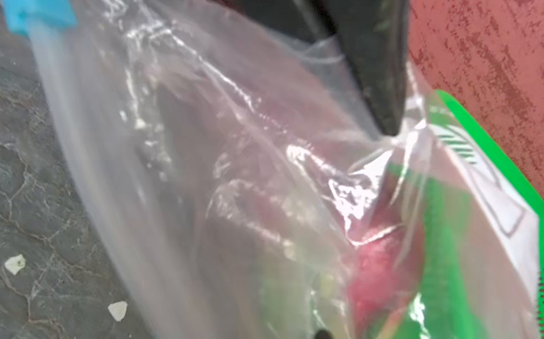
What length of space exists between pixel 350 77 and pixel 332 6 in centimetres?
2.2

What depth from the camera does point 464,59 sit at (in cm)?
47.6

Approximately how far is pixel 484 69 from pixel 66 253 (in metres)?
0.508

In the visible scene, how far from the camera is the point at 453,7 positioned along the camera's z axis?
0.458 metres

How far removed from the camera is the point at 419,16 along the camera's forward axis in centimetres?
48.4

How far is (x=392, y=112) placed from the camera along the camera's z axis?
98 millimetres

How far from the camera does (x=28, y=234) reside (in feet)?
0.542

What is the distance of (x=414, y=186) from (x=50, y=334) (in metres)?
0.160

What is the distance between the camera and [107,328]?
175mm

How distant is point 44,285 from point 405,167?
0.519 ft

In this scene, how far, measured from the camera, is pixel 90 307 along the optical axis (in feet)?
0.568

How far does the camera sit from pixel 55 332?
16.1 cm

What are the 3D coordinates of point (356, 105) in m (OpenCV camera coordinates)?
(0.023, -0.017, 0.097)

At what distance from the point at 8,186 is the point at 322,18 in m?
0.161

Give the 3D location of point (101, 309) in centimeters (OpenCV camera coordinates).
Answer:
(-8.0, 6.1, 17.6)

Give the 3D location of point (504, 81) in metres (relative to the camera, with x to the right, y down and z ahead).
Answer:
(0.308, -0.109, 0.461)

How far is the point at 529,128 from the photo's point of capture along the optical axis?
1.532 feet
